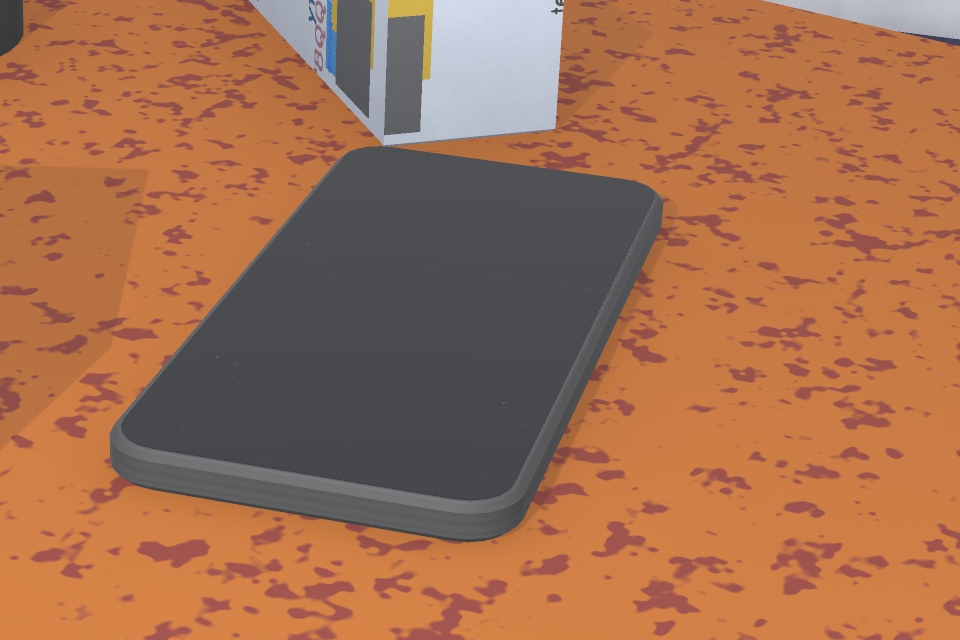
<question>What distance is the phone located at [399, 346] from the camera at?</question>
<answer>approximately 463 mm</answer>
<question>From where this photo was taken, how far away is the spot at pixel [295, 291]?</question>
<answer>approximately 483 mm</answer>
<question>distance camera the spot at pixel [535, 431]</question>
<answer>approximately 434 mm</answer>
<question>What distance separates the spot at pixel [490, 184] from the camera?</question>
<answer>approximately 539 mm</answer>
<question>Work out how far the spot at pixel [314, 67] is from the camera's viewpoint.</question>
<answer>approximately 622 mm</answer>
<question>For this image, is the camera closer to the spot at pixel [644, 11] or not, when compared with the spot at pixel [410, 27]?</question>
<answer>no</answer>
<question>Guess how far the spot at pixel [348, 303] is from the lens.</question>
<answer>approximately 479 mm</answer>
